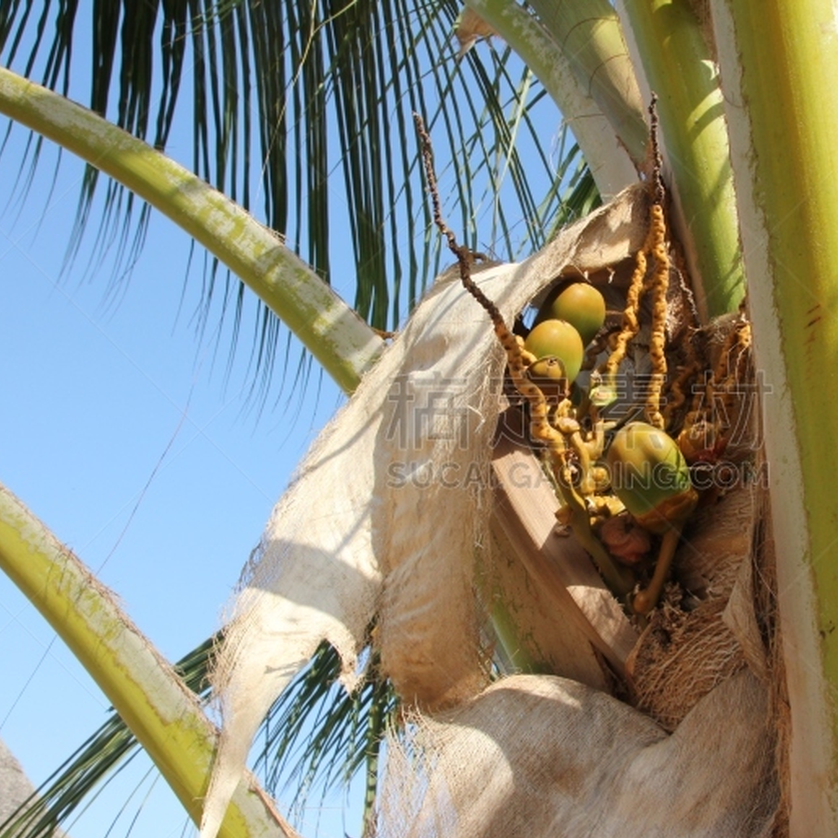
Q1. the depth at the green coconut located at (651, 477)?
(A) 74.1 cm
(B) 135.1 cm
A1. (B)

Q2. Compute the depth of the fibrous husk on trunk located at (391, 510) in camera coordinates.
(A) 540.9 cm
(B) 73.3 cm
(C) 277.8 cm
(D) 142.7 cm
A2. (D)

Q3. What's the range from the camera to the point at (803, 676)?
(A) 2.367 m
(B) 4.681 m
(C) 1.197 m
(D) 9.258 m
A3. (C)

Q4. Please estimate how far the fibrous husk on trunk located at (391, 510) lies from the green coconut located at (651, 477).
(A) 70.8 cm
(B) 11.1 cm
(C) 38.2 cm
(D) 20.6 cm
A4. (D)

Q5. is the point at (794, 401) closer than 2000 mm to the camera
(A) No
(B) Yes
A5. (B)

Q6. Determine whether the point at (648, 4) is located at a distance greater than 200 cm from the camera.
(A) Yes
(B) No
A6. (B)

